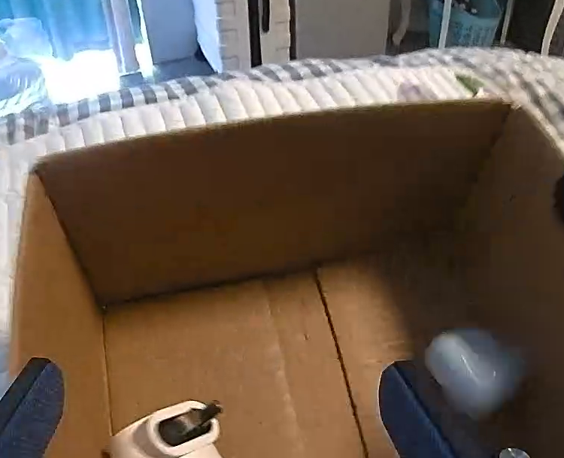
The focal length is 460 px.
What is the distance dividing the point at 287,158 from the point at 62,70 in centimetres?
190.3

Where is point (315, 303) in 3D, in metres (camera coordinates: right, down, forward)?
(0.018, 0.038, 0.237)

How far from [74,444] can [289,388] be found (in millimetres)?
107

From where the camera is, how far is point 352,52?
166.6 cm

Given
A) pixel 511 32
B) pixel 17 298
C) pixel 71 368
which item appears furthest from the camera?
pixel 511 32

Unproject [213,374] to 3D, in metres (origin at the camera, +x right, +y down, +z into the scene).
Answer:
(-0.031, 0.069, 0.210)

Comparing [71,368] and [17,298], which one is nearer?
[17,298]

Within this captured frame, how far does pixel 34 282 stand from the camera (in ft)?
0.41

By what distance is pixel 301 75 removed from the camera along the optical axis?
36.5 centimetres

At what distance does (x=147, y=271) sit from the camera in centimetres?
20.5

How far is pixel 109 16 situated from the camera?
1645 millimetres

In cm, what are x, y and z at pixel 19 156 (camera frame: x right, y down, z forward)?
(-18.3, -5.3, 28.6)

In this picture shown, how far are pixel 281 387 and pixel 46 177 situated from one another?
0.14 meters

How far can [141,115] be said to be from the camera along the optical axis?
1.026 ft

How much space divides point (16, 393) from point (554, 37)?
2.35m

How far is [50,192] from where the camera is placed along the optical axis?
0.15 m

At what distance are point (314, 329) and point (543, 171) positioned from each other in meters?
0.13

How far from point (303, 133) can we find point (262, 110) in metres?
0.16

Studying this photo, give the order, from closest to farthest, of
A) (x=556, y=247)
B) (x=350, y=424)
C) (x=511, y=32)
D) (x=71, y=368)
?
(x=71, y=368)
(x=556, y=247)
(x=350, y=424)
(x=511, y=32)

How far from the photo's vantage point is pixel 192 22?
68.80 inches

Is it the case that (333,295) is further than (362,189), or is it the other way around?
(333,295)

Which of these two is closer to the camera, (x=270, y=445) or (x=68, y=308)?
(x=68, y=308)

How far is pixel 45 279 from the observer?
13.8cm
